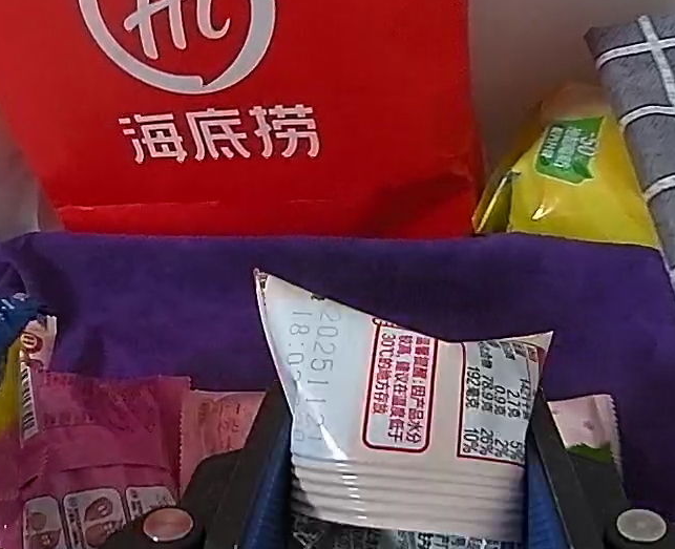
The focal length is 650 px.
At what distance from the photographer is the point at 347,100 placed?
0.253 metres

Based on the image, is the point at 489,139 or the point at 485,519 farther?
the point at 489,139

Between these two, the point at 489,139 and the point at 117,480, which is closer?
the point at 117,480

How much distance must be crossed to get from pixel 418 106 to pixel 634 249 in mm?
113

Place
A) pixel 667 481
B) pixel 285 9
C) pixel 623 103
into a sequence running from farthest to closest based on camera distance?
pixel 623 103, pixel 285 9, pixel 667 481

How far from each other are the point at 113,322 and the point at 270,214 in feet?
0.341

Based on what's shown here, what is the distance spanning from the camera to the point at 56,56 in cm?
25.4

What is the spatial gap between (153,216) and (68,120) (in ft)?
0.218

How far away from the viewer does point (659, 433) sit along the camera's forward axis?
8.41 inches

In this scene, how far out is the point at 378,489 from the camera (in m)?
0.097

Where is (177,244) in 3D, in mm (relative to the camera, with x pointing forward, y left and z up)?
(315, 80, 14)

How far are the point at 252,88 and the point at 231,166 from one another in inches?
1.79

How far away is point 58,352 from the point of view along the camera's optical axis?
319 millimetres

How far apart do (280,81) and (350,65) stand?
0.029 meters

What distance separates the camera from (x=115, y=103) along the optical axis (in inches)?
10.66

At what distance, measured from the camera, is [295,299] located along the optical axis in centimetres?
11.5

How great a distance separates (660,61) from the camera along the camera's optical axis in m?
0.273

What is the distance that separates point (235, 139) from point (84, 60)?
7.7 centimetres

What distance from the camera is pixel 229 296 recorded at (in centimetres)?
31.6

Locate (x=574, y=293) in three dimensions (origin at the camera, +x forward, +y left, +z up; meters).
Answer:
(0.263, -0.101, -0.009)

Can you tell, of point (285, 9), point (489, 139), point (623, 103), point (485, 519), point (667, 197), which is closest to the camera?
point (485, 519)

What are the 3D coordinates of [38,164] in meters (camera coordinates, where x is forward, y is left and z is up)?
(0.307, 0.156, 0.055)

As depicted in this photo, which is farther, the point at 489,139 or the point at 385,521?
the point at 489,139
